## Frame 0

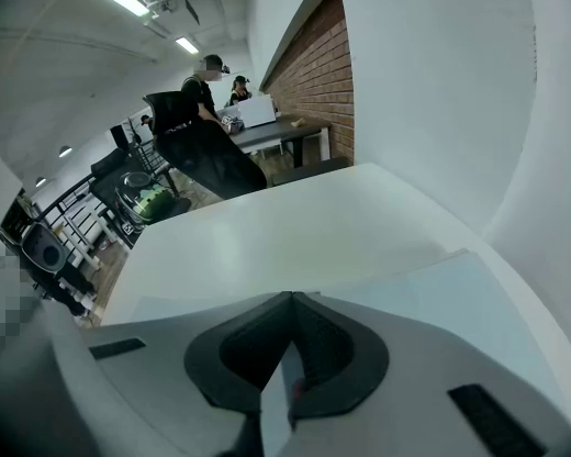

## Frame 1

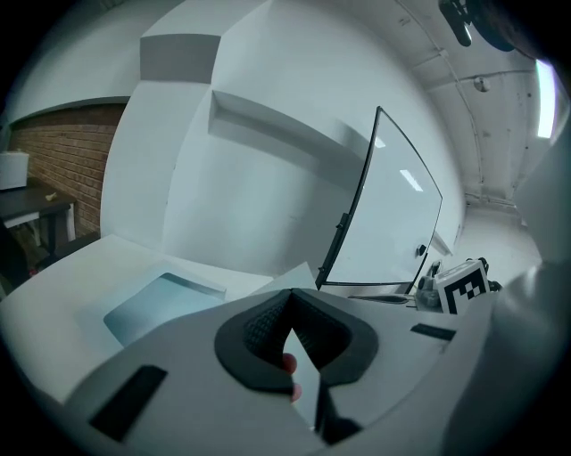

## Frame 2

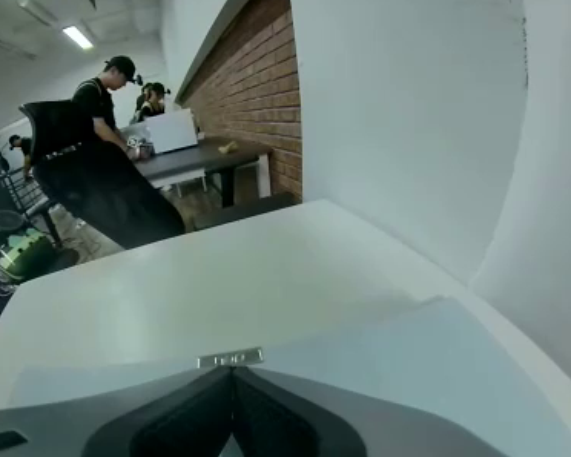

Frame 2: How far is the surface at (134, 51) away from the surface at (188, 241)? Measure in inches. 221.1
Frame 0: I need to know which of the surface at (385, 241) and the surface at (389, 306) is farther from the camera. surface at (385, 241)
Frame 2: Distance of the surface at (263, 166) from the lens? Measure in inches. 45.4
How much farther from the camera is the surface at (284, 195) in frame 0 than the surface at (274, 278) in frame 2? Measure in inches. 2.6
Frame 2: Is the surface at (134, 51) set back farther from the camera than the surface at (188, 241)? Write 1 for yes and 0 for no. 1
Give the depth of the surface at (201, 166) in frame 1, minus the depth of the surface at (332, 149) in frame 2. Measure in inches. 5.6
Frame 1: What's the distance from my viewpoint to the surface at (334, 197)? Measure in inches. 32.7
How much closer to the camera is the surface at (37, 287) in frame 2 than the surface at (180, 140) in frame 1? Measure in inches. 5.4
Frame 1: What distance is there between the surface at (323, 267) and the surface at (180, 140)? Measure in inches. 30.5
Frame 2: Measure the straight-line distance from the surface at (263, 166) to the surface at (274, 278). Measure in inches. 38.1
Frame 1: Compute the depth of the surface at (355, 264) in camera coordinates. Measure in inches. 23.7
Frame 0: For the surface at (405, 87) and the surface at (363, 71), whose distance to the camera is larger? surface at (363, 71)
